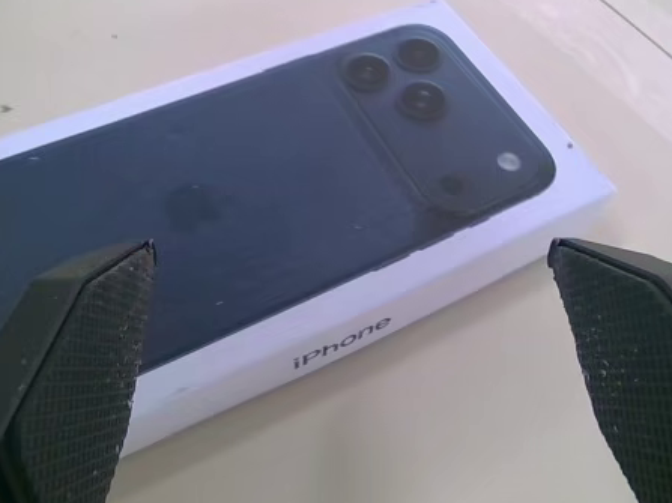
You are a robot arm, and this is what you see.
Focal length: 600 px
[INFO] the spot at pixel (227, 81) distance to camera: 18.1 cm
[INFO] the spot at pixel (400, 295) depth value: 15.1 cm
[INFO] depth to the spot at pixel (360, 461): 16.1 cm
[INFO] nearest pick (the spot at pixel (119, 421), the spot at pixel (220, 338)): the spot at pixel (119, 421)
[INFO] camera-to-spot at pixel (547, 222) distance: 16.8 cm
